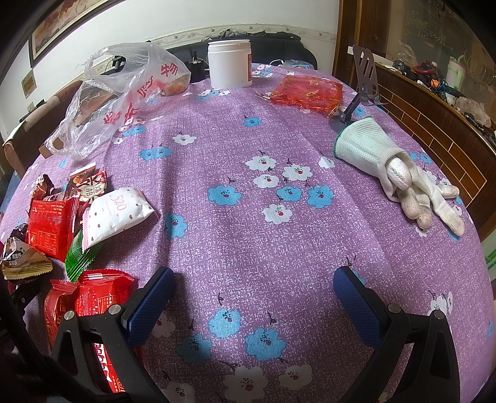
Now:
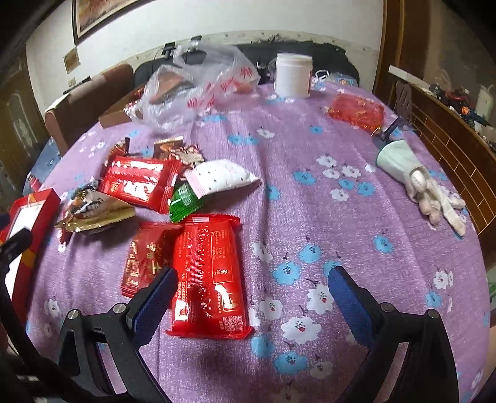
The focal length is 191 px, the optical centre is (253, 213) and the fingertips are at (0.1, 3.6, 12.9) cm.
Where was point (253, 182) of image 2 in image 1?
[147, 216]
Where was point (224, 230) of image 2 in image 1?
[109, 295]
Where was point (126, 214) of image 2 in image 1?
[44, 269]
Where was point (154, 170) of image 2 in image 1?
[59, 215]
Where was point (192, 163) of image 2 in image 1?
[91, 198]
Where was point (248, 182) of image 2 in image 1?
[139, 219]
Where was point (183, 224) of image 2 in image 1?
[77, 286]
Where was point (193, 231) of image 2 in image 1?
[86, 294]
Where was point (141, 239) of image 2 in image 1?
[49, 303]
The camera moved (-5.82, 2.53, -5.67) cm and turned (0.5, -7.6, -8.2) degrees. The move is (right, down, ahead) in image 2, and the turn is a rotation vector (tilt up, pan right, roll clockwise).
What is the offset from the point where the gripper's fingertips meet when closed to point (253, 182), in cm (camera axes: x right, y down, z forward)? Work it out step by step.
Match in image 1: (147, 216)
Lens distortion: too large to triangulate
Depth ≈ 18.8 cm
Right of the camera = (x − centre x) × depth ÷ focal length = (253 − 253) × 18.8 ÷ 191 = 0.0 cm
Down from the camera = (y − centre y) × depth ÷ focal length = (182 − 213) × 18.8 ÷ 191 = -3.1 cm
From the fingertips = (right, down, depth) − fingertips = (0.0, -3.1, 18.8) − (0.1, 3.6, 12.9) = (-0.1, -6.7, 5.9) cm
Between the fingers? no
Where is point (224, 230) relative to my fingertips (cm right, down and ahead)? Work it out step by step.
Match in image 1: (109, 295)
Lens distortion: too large to triangulate
Depth ≈ 15.0 cm
Right of the camera = (x − centre x) × depth ÷ focal length = (224 − 253) × 15.0 ÷ 191 = -2.3 cm
Down from the camera = (y − centre y) × depth ÷ focal length = (230 − 213) × 15.0 ÷ 191 = 1.3 cm
From the fingertips = (right, down, depth) − fingertips = (-2.3, 1.3, 15.0) − (0.1, 3.6, 12.9) = (-2.4, -2.3, 2.1) cm
Between the fingers? no
